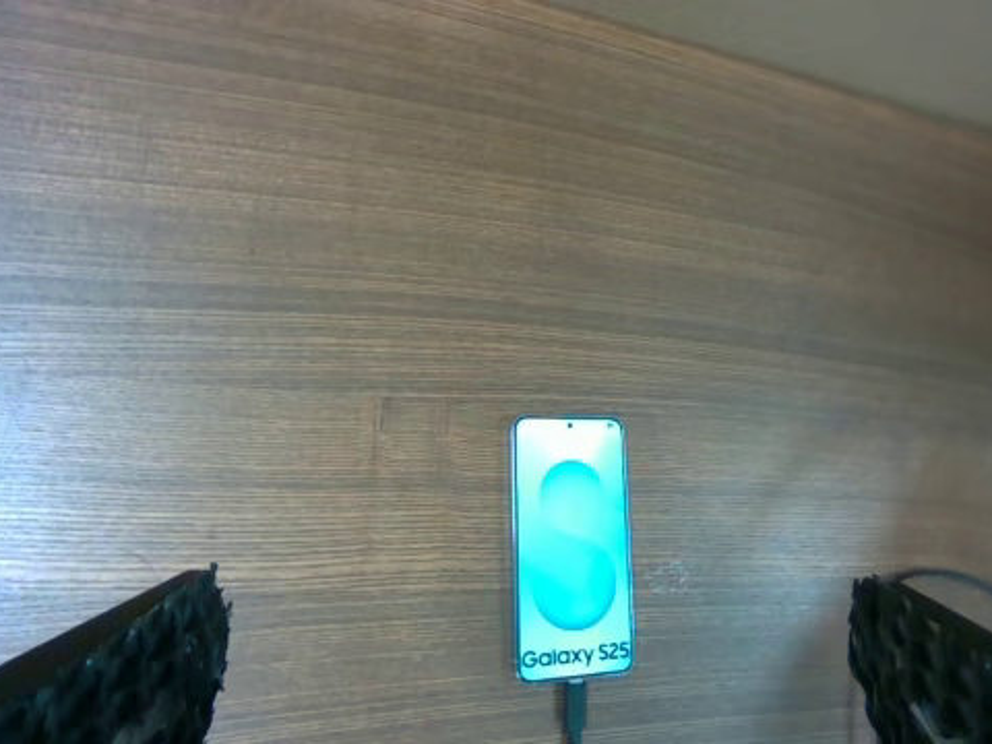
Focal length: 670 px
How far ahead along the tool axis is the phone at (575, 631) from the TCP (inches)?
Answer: ~7.9 in
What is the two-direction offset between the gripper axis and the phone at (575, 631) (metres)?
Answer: 0.014 m to the right, 0.221 m down
